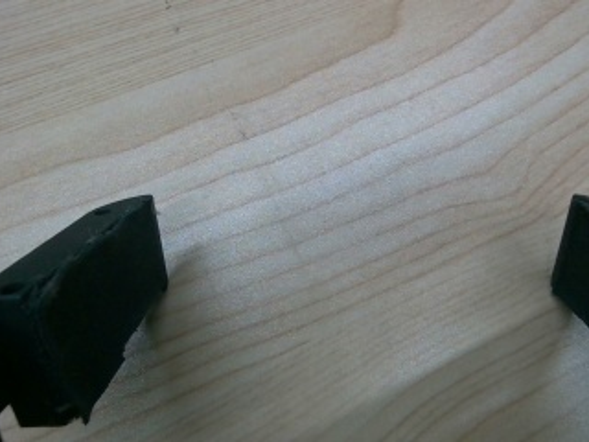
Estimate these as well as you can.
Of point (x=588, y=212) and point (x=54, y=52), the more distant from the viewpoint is point (x=54, y=52).
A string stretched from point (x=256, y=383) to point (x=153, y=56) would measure four inches.
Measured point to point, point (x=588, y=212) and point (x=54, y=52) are six inches apart.
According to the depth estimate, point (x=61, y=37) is five inches from the camera.
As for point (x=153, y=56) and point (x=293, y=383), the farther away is point (x=153, y=56).
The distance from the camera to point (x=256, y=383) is four inches.
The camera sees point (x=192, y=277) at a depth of four inches.
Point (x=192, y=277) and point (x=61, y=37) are three inches apart.
